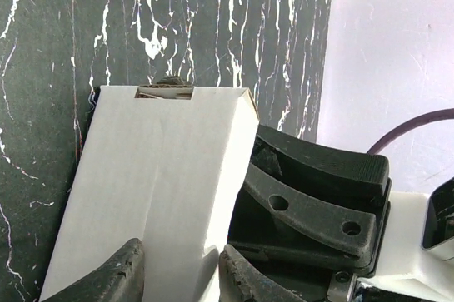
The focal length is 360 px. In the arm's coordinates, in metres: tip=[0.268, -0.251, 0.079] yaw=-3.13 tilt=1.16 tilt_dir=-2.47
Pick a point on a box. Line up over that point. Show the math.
Box: at (162, 170)
Spot straight below the gripper: (66, 220)
Offset right in the picture ≈ 0.009 m
Offset up in the picture ≈ 0.030 m
Picture right, in the arm's axes = (cos(yaw), sin(yaw)) = (cos(-3.13), sin(-3.13)) = (-1.000, -0.012)
Picture up, in the arm's axes = (-sin(yaw), cos(yaw)) = (0.012, -1.000)
Move = offset right × picture right + offset up × picture up = 0.009 × (-1.000, -0.012) + 0.030 × (0.012, -1.000) = (-0.009, -0.030) m
New position = tip + move = (0.268, -0.251) + (-0.009, -0.030) = (0.259, -0.281) m
Length of the move = √((-0.009)² + (-0.030)²) = 0.031 m
Lined up before the move (within 0.02 m)? 0.031 ≥ 0.02, so no
